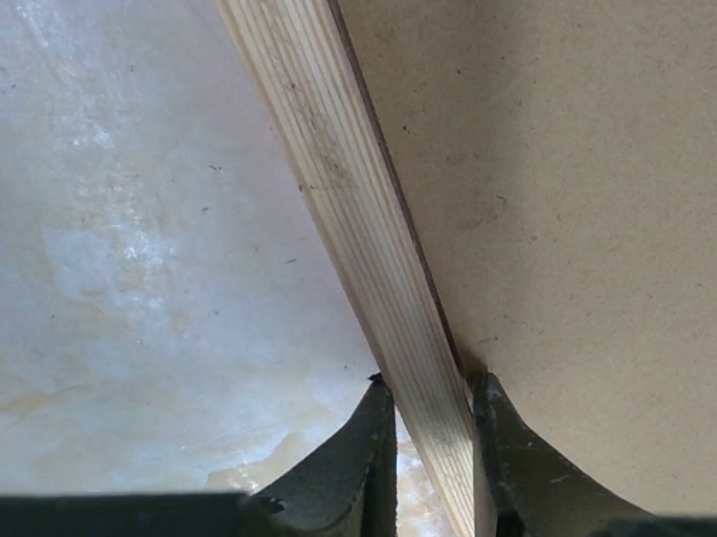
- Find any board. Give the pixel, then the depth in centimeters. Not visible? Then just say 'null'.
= x=707, y=183, 13.8 cm
